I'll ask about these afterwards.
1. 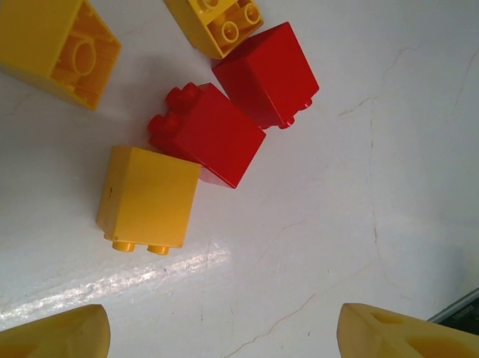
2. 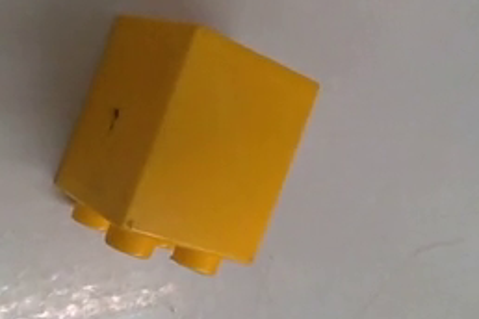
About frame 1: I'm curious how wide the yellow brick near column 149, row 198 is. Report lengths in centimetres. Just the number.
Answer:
4.0
